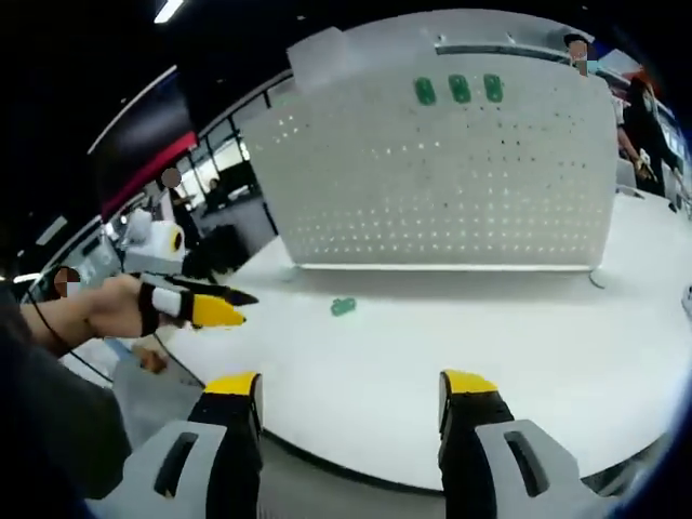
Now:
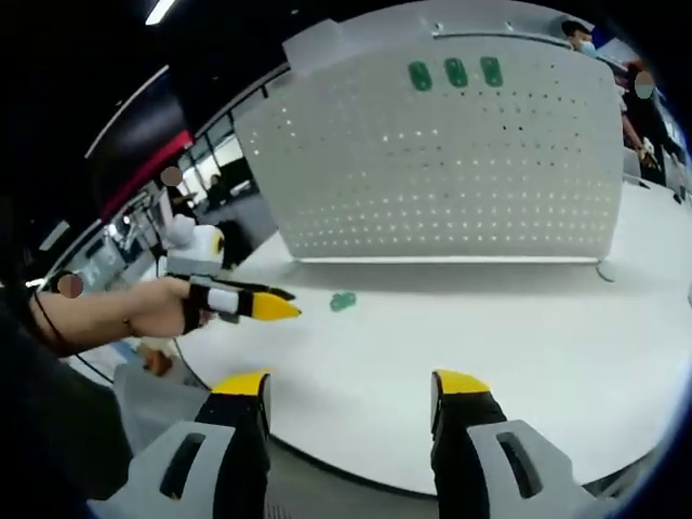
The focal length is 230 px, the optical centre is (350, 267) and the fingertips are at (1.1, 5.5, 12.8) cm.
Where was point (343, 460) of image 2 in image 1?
[346, 458]
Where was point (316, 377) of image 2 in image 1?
[318, 379]
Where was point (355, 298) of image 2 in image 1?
[355, 304]
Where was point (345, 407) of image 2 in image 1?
[347, 407]
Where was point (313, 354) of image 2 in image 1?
[314, 356]
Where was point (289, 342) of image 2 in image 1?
[290, 344]
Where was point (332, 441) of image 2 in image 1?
[335, 441]
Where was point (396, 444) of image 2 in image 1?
[399, 444]
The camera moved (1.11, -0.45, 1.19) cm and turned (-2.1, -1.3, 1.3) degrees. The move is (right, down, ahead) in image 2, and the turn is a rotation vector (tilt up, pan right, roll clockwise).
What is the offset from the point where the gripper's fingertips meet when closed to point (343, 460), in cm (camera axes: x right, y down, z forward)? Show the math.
Match in image 1: (346, 458)
Lens distortion: too large to triangulate
Estimated depth ≈ 18.1 cm
Right of the camera ≈ -0.7 cm
Down from the camera ≈ 20.6 cm
Offset = (right, down, depth) - fingertips = (-0.7, 20.6, 18.1) - (1.1, 5.5, 12.8) = (-1.8, 15.1, 5.3) cm
Between the fingers? no
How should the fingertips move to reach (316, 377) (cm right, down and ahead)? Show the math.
Match in image 1: (318, 379)
Lens distortion: small
Corrected for the turn = (318, 379) rotated by (2.1, 1.3, -1.3) degrees = (326, 369)
Shift in x = 326 - 316 = 10 px
Pixels from centre = 326 - 350 = -24 px
Depth = (focal length * move right - pixels from centre * move ahead) / shift = (230 * 1.11 - (-24) * 1.19) / 10 = (255.3 - (-28.56)) / 10 = 283.86 / 10 = 28.4 cm
Right of the camera ≈ -4.6 cm
Down from the camera ≈ 15.0 cm
Offset = (right, down, depth) - fingertips = (-4.6, 15.0, 28.4) - (1.1, 5.5, 12.8) = (-5.7, 9.5, 15.6) cm
Between the fingers? no
